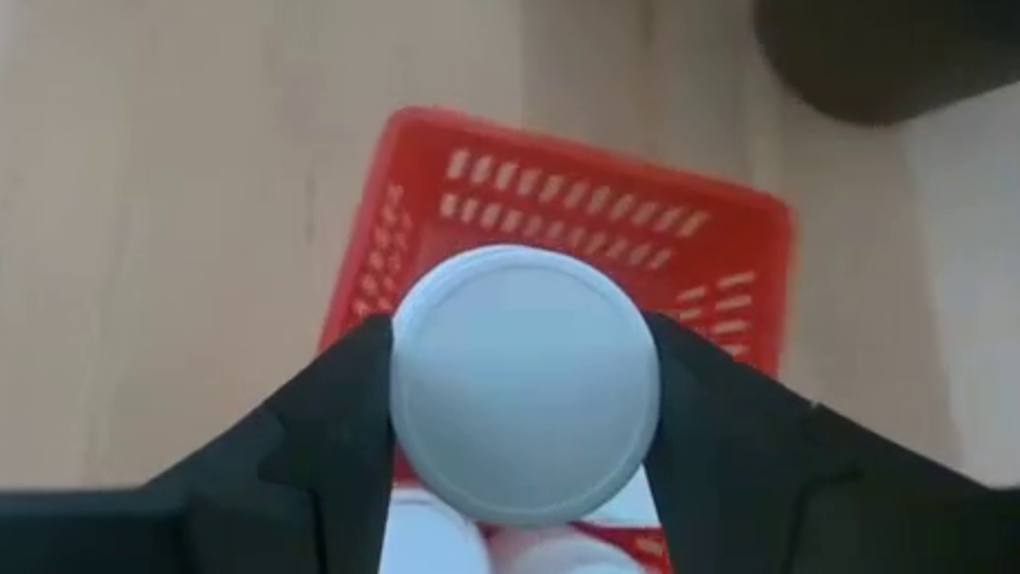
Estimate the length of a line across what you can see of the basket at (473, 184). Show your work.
Real span: about 11.5 cm
Edges: (355, 225), (791, 253)
Span in pixels = sqrt((791 - 355)^2 + (253 - 225)^2) = 437 px
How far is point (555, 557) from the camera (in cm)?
15.6
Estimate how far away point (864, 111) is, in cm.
25.4
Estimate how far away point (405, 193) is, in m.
0.211
